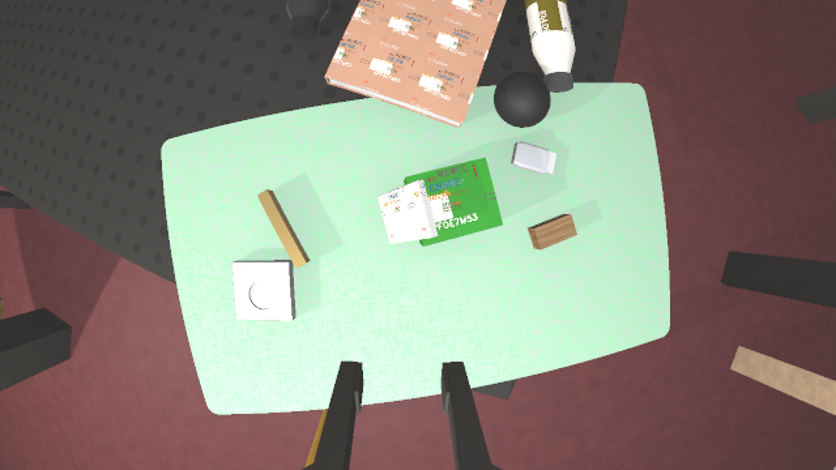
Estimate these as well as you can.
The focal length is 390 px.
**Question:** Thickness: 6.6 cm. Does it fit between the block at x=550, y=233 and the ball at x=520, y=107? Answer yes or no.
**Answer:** Yes

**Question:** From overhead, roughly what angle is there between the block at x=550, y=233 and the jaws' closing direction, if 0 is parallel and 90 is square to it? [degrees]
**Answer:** 21 deg

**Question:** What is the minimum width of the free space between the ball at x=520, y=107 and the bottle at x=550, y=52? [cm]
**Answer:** 0.6 cm

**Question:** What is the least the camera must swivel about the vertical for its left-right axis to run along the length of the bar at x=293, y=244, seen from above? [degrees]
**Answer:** 61 deg

